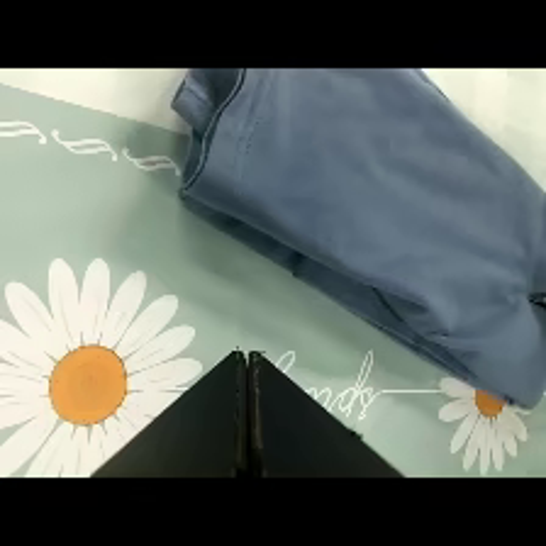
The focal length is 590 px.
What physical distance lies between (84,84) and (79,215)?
6.3 cm

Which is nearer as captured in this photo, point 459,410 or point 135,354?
point 135,354

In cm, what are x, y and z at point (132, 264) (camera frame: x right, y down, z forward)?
(-6.0, -0.9, 29.1)

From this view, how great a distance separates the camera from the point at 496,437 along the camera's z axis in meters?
0.45

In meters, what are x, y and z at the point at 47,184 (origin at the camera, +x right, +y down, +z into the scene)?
(-0.095, -0.045, 0.269)

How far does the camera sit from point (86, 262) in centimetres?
27.8

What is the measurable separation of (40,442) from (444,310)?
240 millimetres

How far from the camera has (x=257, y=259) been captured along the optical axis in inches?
13.04

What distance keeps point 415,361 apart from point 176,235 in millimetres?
195

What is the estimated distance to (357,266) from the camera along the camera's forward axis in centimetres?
32.9

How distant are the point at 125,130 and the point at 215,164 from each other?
51 mm

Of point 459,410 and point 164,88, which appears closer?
point 164,88

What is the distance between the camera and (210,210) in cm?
31.6

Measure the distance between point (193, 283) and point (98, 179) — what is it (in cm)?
7.2

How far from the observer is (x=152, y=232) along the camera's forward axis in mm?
297

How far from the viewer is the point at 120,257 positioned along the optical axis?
0.944 feet

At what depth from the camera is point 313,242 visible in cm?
31.6

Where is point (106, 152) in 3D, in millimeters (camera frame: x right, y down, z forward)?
(-72, -63, 285)

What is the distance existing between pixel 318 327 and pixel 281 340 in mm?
28

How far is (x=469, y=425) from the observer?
430 mm
